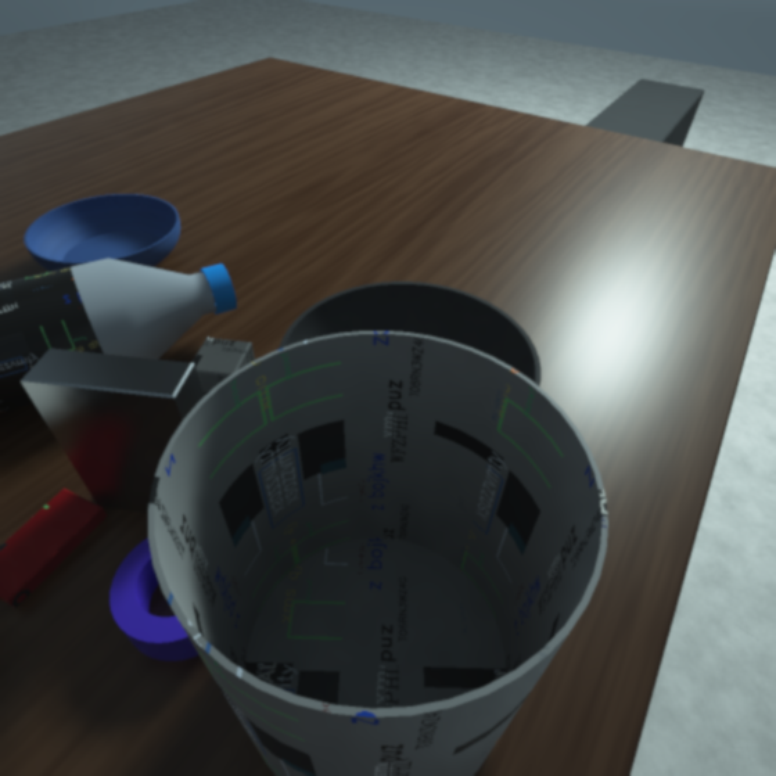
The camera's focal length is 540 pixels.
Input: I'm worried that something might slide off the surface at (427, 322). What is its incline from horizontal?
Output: 52 degrees
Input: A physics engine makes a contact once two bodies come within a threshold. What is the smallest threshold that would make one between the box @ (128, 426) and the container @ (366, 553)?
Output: 45 millimetres
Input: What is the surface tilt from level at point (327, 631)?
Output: 0 degrees
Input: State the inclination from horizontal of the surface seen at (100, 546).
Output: 0 degrees
